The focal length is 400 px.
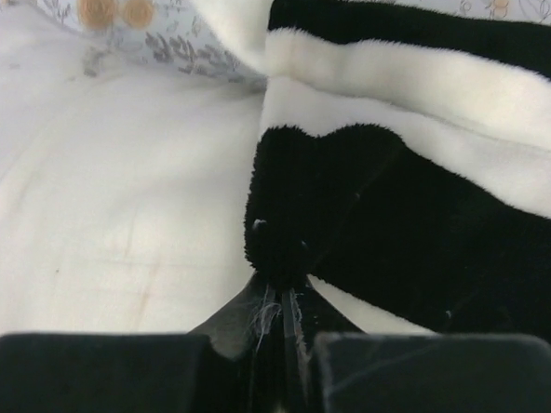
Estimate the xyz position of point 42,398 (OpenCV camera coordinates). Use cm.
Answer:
(-1.8, 1.5, 3.1)

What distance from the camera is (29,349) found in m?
0.034

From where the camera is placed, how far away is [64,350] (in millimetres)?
34

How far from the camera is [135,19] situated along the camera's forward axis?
1.167 feet

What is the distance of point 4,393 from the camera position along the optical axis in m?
0.031

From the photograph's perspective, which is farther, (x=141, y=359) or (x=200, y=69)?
(x=200, y=69)

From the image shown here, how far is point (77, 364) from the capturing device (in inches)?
1.28

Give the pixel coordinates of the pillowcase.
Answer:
(489, 172)

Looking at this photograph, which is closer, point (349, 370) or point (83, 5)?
point (349, 370)

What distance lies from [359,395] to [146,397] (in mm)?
16

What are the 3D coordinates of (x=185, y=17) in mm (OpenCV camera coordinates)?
(-77, -162, 347)

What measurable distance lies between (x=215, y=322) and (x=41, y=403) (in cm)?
5.5

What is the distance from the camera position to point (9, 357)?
0.033 m

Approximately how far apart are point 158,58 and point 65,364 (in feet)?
1.190

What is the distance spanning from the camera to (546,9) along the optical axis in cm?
29.6

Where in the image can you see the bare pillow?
(98, 200)

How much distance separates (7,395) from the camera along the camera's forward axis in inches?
1.22

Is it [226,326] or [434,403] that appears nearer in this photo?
[434,403]
